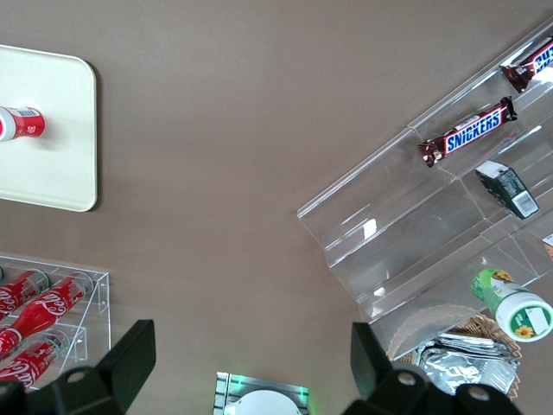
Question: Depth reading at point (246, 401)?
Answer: approximately 69.5 cm

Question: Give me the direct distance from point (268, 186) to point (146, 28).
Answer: approximately 30.7 cm

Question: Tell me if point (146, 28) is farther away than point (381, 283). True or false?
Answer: false

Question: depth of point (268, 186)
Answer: approximately 59.0 cm

